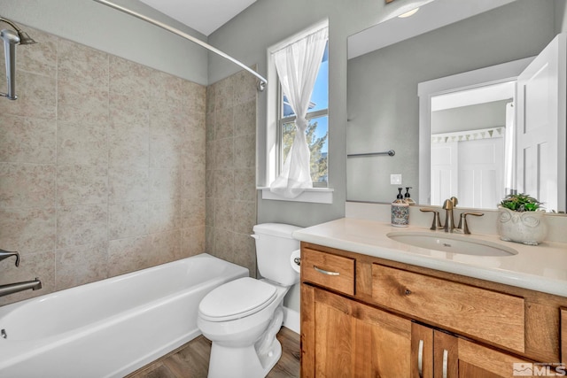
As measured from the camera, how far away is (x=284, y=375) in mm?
1380

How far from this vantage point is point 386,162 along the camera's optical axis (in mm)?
1314

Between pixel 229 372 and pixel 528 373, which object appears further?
pixel 229 372

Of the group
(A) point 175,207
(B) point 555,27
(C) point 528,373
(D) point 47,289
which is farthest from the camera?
(A) point 175,207

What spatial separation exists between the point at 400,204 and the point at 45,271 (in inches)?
89.3

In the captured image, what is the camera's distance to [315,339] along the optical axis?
1.01m

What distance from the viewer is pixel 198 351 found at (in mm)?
1568

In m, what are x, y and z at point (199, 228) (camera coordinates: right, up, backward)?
(-0.87, -0.41, -2.46)

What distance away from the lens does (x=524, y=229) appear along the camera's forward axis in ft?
2.89

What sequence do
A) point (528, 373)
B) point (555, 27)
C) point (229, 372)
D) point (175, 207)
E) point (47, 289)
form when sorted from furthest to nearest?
point (175, 207) → point (47, 289) → point (229, 372) → point (555, 27) → point (528, 373)

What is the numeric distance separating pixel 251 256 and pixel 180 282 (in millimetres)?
693

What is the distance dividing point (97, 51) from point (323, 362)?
2.47 meters

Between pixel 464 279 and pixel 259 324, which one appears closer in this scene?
pixel 464 279

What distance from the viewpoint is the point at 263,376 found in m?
1.36

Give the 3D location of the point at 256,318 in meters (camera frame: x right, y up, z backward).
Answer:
(-0.15, -0.69, -1.28)

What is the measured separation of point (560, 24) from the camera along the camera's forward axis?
903mm

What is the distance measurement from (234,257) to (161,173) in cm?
101

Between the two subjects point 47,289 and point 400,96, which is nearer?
point 400,96

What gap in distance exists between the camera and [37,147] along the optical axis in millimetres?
1557

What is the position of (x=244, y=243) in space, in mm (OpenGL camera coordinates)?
(-351, -488, -2117)

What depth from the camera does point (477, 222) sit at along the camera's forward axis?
1069 mm

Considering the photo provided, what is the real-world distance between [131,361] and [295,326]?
3.43 ft

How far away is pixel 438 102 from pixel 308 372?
1.39m
